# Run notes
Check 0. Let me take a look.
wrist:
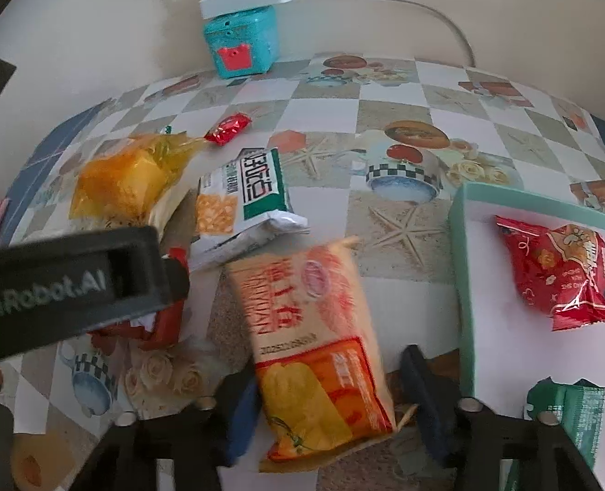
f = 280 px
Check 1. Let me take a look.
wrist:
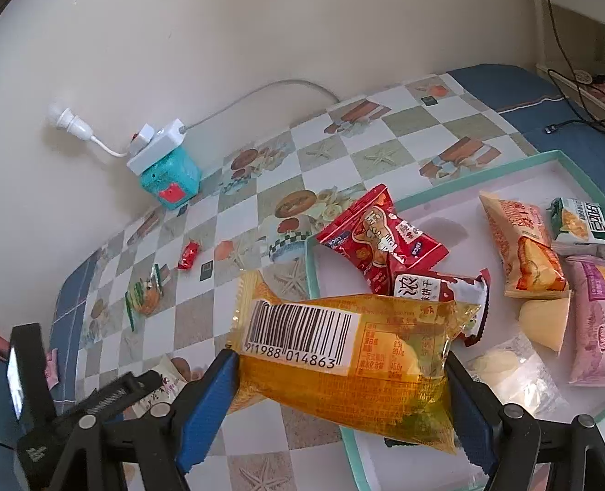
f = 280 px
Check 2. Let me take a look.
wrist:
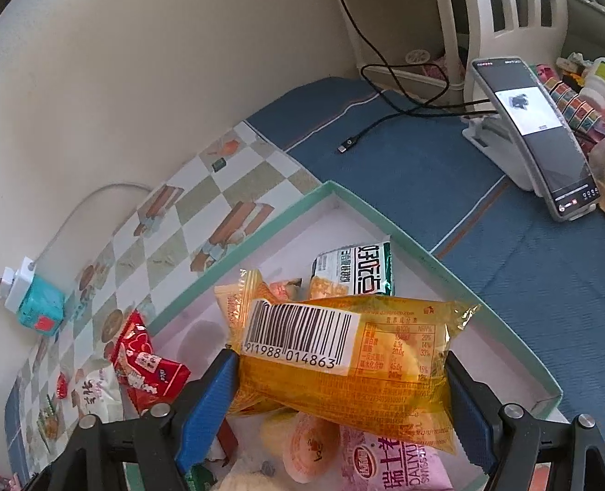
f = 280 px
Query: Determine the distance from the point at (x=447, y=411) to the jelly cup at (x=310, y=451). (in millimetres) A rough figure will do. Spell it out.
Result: eighty-four millimetres
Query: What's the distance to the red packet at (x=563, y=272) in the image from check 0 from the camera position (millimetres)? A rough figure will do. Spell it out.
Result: eighty-nine millimetres
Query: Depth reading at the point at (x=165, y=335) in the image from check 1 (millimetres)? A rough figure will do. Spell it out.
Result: three hundred fourteen millimetres
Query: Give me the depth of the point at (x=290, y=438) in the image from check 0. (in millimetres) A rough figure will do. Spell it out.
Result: eighty-three millimetres
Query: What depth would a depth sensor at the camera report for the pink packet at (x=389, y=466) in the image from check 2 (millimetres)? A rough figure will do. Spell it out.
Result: one hundred millimetres
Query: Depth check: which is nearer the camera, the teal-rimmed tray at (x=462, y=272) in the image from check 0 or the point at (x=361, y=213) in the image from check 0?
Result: the teal-rimmed tray at (x=462, y=272) in the image from check 0
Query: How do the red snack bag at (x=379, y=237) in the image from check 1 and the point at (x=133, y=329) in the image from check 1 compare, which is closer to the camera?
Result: the red snack bag at (x=379, y=237) in the image from check 1
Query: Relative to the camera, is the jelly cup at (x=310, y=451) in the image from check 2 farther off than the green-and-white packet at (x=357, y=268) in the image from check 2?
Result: no
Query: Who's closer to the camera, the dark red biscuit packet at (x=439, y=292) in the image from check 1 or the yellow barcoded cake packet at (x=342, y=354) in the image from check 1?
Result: the yellow barcoded cake packet
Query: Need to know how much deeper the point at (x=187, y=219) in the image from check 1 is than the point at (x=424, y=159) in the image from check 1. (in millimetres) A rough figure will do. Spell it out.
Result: one hundred forty-one millimetres
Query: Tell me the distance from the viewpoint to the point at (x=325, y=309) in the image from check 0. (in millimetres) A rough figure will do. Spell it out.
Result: one hundred three millimetres
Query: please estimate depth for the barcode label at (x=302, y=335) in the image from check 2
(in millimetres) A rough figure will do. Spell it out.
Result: ninety-nine millimetres
